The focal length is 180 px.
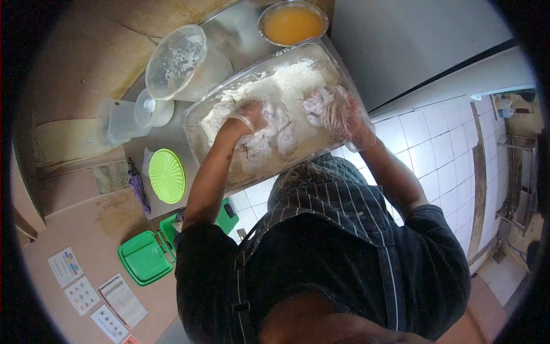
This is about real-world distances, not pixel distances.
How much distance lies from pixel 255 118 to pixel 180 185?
50.9cm

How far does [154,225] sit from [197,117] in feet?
4.297

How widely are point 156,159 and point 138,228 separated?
3.612 ft

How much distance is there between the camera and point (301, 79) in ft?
1.729

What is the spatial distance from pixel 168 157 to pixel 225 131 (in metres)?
0.476

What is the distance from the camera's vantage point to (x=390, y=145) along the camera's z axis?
137.5 centimetres

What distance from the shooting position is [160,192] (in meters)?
0.724

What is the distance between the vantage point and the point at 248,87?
0.524m

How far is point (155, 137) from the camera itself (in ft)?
2.291

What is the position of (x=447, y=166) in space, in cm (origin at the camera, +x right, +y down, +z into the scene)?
(174.5, -7.2, 121.8)

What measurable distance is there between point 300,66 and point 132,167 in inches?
39.18

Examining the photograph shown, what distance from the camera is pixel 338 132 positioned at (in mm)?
408

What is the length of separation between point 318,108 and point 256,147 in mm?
210

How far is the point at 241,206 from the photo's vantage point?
154.6cm

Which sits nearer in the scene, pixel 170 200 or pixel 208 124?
pixel 208 124

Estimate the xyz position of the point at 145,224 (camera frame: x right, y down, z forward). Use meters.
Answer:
(-1.283, 0.483, 1.258)

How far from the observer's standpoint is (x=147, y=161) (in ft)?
2.336

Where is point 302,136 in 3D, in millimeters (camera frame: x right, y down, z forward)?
(70, -119, 549)

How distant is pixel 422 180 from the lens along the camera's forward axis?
1328 millimetres
